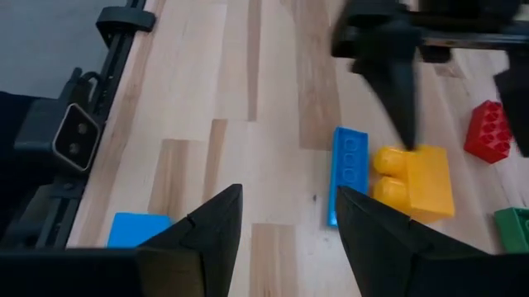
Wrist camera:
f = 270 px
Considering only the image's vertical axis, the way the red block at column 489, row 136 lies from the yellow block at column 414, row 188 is up.
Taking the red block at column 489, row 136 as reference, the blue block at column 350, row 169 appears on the left side in the photo.
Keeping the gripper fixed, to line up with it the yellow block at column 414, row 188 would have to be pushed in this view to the left.
